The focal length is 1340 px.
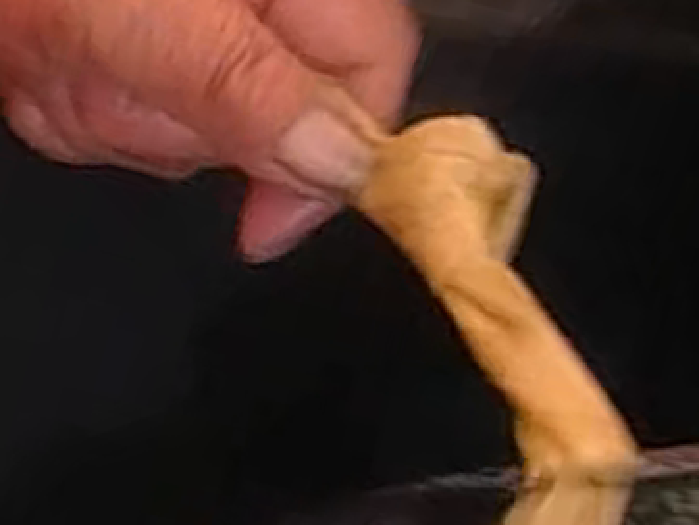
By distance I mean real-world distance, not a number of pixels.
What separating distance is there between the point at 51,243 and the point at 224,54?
9.4 centimetres

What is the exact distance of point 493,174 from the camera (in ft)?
0.741

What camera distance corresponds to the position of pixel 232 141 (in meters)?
0.232

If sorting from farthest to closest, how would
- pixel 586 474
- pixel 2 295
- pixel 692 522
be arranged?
pixel 2 295, pixel 692 522, pixel 586 474

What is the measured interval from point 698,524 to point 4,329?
0.158 m

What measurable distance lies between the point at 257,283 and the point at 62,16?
108 mm

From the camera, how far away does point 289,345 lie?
0.303 metres

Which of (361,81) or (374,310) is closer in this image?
(361,81)

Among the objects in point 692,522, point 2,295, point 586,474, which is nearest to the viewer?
point 586,474

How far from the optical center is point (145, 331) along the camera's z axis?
0.992 ft

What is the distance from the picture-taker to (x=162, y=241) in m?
0.299

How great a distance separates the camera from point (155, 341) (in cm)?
30.3

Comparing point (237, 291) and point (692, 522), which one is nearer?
point (692, 522)

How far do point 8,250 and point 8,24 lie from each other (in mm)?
96

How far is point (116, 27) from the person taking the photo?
0.692 ft

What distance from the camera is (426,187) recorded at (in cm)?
22.0

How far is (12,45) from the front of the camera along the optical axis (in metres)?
0.214

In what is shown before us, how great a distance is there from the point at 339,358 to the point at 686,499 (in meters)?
0.103

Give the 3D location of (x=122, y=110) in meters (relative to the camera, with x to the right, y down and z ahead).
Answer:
(-0.041, -0.027, 0.238)

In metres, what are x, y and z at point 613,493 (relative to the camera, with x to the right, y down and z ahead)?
(0.035, 0.031, 0.185)

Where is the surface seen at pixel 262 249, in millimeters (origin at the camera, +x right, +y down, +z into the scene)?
(-16, -2, 246)

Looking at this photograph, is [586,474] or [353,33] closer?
[586,474]

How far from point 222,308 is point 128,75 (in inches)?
3.68
